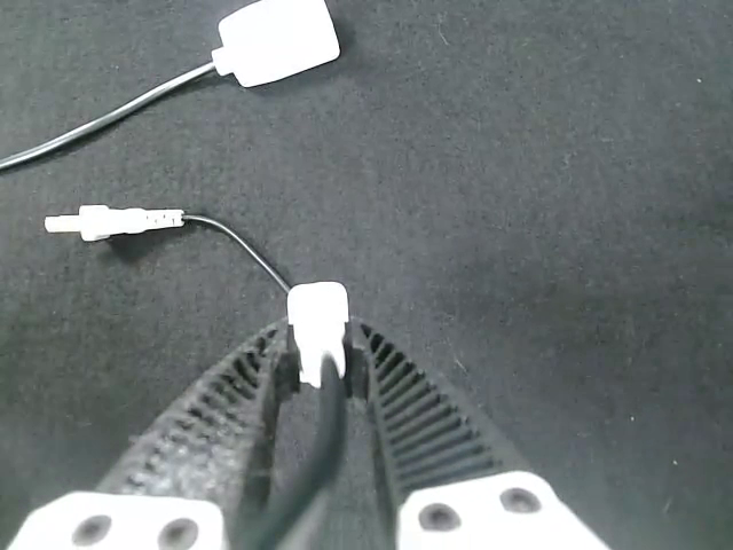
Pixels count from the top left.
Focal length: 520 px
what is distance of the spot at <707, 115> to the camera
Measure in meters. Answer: 0.208 m
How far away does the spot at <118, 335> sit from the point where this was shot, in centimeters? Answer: 21.8 cm
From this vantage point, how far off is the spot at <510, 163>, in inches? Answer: 8.4 in
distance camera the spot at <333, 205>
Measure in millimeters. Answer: 220 mm
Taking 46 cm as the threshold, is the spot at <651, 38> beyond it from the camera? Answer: No
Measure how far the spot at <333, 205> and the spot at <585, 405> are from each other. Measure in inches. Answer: 4.9 in
